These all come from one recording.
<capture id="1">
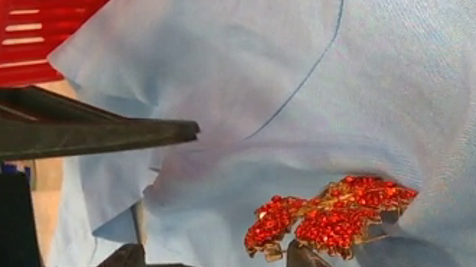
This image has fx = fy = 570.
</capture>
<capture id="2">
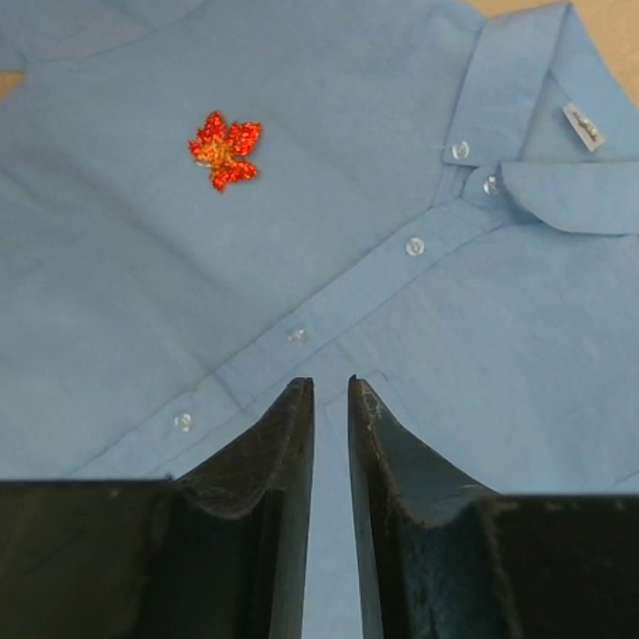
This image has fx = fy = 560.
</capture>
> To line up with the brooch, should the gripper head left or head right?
left
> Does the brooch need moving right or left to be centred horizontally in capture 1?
left
